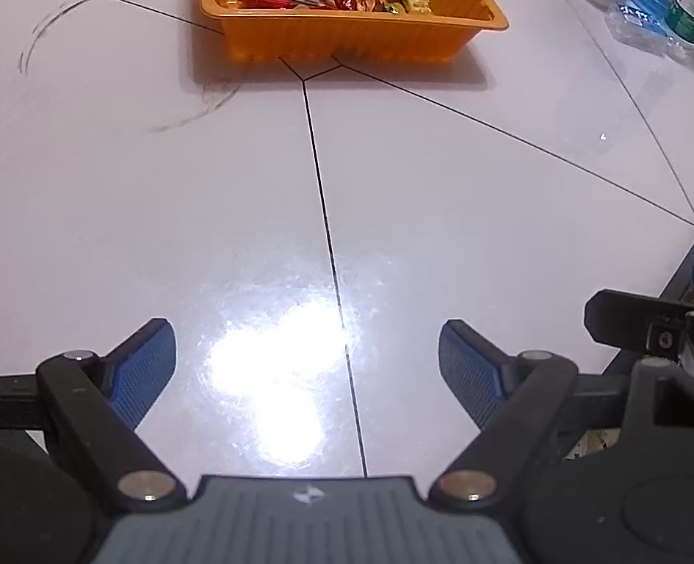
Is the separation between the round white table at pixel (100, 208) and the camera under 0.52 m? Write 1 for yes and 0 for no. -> 1
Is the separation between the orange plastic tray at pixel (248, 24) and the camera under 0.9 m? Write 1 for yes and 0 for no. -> 1
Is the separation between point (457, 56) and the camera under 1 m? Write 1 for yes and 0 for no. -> 1
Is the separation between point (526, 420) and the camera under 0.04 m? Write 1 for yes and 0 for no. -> 0
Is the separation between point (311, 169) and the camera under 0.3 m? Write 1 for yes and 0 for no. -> 0
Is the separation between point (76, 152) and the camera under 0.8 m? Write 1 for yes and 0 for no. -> 1
